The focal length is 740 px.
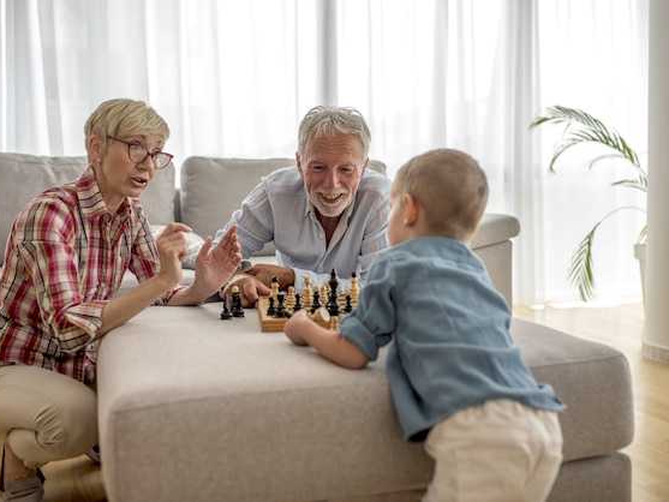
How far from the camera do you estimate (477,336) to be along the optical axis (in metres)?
1.31

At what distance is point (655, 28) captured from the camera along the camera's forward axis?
3423mm

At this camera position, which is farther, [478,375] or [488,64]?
[488,64]

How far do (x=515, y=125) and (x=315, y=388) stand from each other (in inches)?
157

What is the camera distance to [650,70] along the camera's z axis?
3472 mm

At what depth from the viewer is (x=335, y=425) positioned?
1324mm

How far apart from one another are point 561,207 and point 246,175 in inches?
98.2

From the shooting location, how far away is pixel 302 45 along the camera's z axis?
4463 millimetres

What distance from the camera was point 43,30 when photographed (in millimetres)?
3888

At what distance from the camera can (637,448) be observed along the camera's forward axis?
2310 mm

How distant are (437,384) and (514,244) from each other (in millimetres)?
3879

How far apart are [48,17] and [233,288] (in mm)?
2616

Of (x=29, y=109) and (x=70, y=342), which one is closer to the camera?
(x=70, y=342)

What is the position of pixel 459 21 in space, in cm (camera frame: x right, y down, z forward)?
(80, -148, 480)

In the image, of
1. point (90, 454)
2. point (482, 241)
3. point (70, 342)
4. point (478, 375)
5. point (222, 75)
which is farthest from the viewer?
point (222, 75)

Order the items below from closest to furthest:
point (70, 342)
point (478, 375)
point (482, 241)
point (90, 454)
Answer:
point (478, 375) → point (70, 342) → point (90, 454) → point (482, 241)

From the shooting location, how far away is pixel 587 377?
151 centimetres

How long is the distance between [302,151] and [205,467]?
118 cm

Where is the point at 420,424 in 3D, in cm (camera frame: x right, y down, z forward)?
(15, 30, 127)

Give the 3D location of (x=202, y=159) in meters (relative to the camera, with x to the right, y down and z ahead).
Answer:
(-0.67, -0.47, 3.77)

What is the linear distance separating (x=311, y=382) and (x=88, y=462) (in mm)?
1183

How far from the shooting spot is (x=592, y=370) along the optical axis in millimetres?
1520
